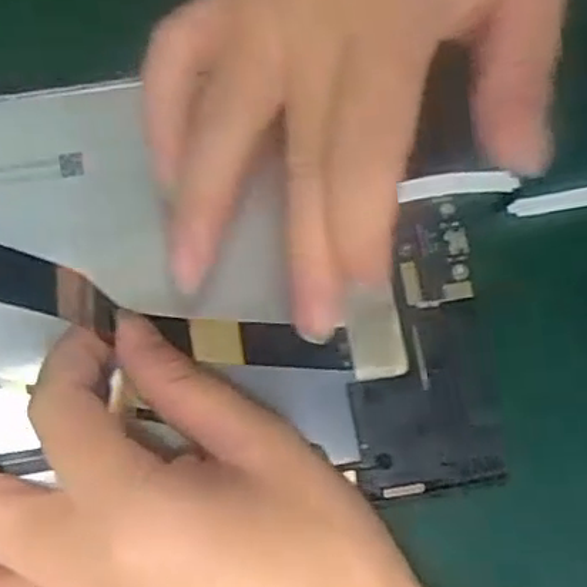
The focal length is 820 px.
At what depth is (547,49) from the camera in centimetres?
22.1

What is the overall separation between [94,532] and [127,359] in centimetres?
5.4

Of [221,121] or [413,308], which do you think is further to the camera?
[413,308]

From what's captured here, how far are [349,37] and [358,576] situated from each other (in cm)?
13.4

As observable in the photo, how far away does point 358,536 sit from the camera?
0.211 m

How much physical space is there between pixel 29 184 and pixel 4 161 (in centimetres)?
1.1

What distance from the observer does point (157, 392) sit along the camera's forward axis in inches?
8.84

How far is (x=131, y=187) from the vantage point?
262 mm

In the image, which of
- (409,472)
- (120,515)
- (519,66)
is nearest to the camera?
(120,515)

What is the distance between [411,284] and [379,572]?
0.092 meters

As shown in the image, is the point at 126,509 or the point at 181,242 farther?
the point at 181,242

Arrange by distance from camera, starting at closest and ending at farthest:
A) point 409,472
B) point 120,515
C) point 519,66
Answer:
point 120,515
point 519,66
point 409,472

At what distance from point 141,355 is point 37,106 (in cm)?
9.6

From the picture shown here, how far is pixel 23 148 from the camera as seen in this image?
258mm

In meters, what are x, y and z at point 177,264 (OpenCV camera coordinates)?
(-0.033, -0.008, 0.227)

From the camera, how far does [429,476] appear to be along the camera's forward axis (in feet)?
0.821

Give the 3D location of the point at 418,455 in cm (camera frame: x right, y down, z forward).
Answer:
(3.7, 4.9, 25.1)

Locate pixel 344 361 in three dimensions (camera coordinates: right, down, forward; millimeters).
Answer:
(15, 21, 256)

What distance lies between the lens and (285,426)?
225mm

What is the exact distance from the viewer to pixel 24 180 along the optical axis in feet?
0.844

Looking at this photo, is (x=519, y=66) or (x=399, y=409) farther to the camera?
(x=399, y=409)

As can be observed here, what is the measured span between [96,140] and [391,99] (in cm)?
10.3

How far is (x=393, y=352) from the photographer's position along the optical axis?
0.258 meters
